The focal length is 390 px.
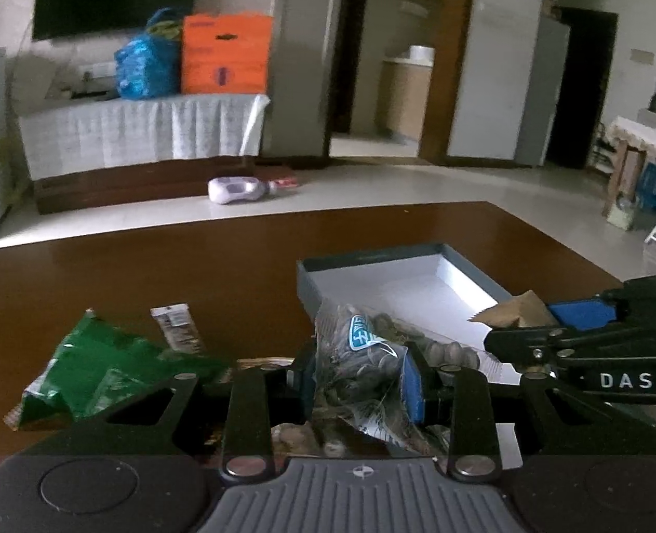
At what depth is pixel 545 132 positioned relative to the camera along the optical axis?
9.711ft

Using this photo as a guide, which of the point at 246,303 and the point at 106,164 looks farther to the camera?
the point at 106,164

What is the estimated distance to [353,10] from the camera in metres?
2.881

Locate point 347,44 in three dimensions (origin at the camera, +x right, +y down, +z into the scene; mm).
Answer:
(140, -1976, 3032)

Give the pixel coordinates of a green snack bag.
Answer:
(94, 370)

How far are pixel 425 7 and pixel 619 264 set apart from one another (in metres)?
2.994

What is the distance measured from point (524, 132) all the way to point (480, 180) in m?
0.908

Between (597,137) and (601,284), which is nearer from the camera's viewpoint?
(601,284)

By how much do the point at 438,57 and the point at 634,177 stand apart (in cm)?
164.0

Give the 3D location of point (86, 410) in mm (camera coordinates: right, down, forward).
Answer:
(-131, 78, 167)

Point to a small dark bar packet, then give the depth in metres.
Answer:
[178, 326], 0.301 metres

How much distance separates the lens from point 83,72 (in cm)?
154.4

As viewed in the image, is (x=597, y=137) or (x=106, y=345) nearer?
(x=106, y=345)

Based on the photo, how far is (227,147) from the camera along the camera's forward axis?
5.521ft

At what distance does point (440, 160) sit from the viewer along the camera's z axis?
2675 mm

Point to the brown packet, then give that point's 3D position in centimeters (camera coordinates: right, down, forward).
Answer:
(516,310), at (9.8, 2.4, 18.3)

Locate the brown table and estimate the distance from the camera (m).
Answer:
[94,277], 0.359 m

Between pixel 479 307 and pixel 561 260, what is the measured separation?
241 millimetres

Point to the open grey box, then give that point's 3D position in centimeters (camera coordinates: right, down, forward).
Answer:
[329, 266], at (0.1, 0.0, 36.6)

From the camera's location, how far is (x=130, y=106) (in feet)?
4.616

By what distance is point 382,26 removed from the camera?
3042mm

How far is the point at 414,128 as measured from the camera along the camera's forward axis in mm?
3000
